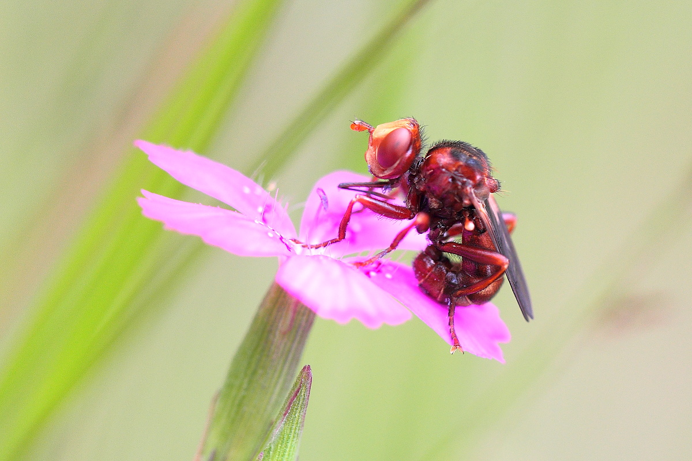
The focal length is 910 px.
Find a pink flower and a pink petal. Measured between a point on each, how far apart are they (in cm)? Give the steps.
Pink flower: at (323, 263), depth ≈ 3.1 cm
Pink petal: at (220, 184), depth ≈ 3.5 cm
Offset across the image ≈ 0.5 cm
Depth offset = 3.5 − 3.1 = 0.4 cm
Distance = √(offset across the image² + depth offset²) = √(0.5² + 0.4²) = 0.6 cm
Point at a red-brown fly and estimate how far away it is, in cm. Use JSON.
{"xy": [440, 214], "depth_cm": 3.8}
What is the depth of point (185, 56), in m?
0.04
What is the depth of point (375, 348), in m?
0.05
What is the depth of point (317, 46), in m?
0.05
